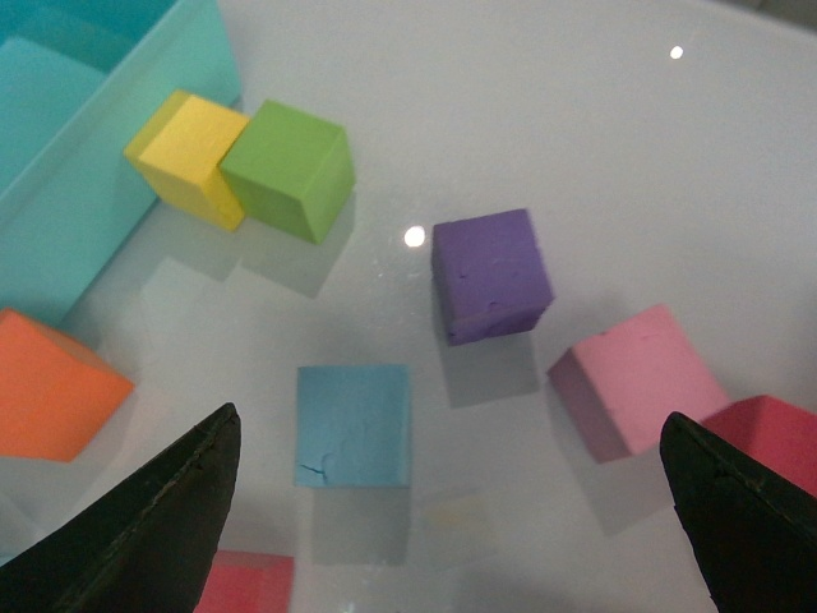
Scanning the photo from the right edge inward, does the purple foam cube @ (494, 293) show up later than the orange foam cube @ (60, 392)? Format: JSON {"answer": "no"}
Counting sideways only, which of the purple foam cube @ (494, 293) or the light sky-blue foam cube @ (352, 408) sits farther from the left side of the frame? Format: JSON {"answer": "the purple foam cube"}
If the centre marker had to be moved to sit on the orange foam cube @ (60, 392), should the marker go right or left? Format: JSON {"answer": "left"}
